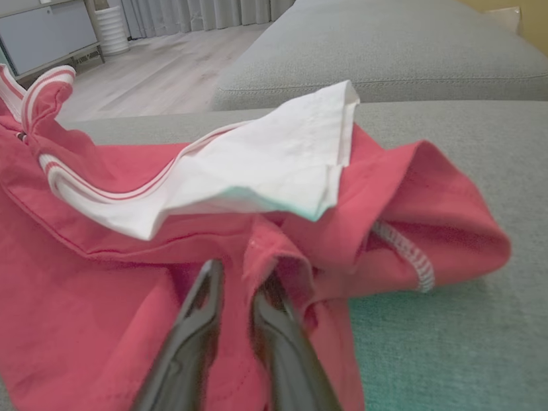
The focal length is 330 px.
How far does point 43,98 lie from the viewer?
17.1cm

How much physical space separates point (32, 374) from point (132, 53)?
346.1 centimetres

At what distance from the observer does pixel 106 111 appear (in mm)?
1685

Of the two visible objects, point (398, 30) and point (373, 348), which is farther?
point (398, 30)

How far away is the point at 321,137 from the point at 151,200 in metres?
0.083

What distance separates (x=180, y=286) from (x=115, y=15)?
141.92 inches

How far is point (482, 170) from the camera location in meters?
0.205

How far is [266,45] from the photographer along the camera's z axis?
2.307ft

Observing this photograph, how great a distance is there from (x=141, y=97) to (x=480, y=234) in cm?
195.5

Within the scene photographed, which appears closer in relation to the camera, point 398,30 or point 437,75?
point 437,75

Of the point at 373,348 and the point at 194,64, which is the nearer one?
the point at 373,348

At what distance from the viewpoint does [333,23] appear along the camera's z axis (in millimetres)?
758

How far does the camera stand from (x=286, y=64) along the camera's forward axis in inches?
23.20

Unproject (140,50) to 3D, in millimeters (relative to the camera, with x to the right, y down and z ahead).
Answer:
(-1248, -1448, 3074)

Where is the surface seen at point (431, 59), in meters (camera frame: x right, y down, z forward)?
(0.231, -0.215, 0.536)

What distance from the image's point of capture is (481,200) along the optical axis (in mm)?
131

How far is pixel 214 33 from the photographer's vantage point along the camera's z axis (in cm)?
336.8
